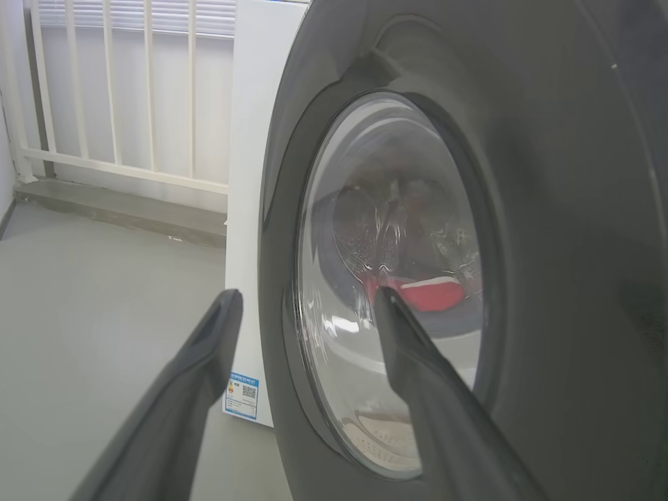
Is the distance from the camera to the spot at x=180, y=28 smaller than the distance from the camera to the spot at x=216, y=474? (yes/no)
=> no
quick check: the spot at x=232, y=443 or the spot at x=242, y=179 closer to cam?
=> The spot at x=242, y=179 is nearer the lens.
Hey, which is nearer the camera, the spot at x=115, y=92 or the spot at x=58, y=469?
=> The spot at x=58, y=469.
